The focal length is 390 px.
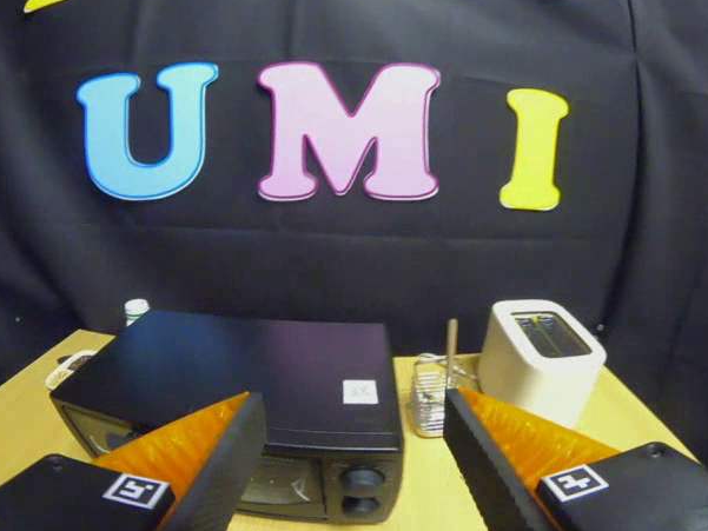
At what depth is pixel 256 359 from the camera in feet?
1.25

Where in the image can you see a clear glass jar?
(430, 395)

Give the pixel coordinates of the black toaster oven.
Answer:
[283,362]

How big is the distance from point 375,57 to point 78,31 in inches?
25.74

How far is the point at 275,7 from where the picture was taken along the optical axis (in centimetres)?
54.4

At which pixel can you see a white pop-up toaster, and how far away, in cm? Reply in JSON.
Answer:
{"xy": [541, 360], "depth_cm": 41.1}

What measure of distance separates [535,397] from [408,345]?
39.0 cm

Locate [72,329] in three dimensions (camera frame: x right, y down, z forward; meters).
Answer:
(-0.672, 0.190, 0.736)

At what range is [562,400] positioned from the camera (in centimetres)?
41.0

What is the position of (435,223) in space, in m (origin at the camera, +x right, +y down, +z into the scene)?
(0.152, -0.089, 0.705)

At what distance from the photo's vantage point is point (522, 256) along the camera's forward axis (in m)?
0.74

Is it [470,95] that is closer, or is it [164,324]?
[164,324]

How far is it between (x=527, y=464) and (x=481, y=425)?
0.093ft

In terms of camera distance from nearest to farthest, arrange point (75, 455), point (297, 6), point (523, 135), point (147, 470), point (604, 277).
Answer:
point (147, 470) < point (75, 455) < point (297, 6) < point (523, 135) < point (604, 277)

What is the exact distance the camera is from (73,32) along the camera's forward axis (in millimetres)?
505

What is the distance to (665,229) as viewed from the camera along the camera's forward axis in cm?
70.6

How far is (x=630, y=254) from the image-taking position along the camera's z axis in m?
0.76

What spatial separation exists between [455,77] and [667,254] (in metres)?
0.71

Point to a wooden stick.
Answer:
[451, 343]

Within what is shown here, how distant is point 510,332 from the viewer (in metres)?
0.48

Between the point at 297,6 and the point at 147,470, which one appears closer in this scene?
the point at 147,470

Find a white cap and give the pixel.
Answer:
[136, 310]
